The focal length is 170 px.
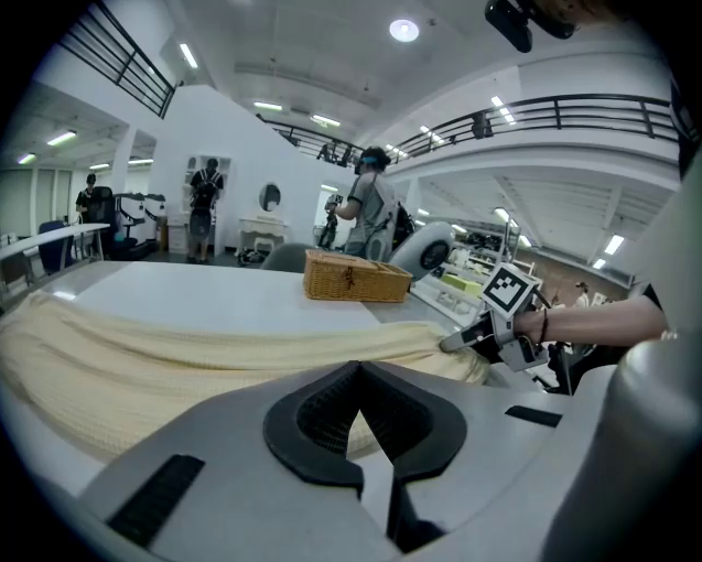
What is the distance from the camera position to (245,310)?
0.302 metres

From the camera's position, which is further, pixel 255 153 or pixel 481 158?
pixel 255 153

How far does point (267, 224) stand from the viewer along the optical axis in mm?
3009

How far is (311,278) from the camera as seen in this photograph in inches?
15.46

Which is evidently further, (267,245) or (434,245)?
(267,245)

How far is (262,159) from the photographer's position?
278.5cm

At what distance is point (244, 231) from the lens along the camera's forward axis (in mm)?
2918

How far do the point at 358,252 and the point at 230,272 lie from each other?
2.398 feet

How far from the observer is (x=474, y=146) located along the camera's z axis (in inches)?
69.47

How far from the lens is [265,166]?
2.866 m

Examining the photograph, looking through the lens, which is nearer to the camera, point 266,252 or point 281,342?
point 281,342

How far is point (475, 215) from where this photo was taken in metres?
3.772

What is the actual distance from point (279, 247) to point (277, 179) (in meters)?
3.296

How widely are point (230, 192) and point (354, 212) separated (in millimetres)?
3308

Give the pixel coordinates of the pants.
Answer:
(164, 352)

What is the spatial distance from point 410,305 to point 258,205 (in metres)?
3.751

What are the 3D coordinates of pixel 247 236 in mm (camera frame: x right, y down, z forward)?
(-2075, -889, 2996)

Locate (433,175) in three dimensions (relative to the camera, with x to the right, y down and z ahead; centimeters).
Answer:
(160.6, -206.7, 273.8)
